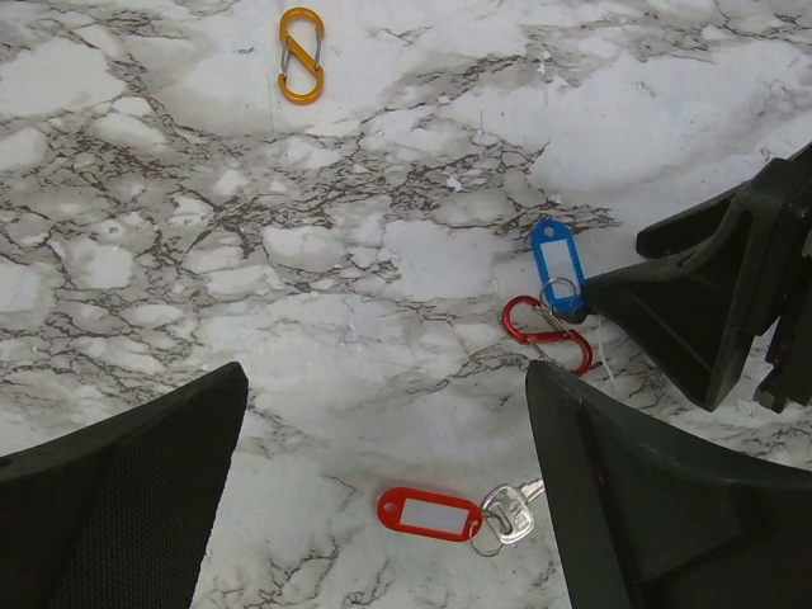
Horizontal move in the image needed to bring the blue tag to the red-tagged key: left.
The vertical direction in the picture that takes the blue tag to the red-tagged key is down.
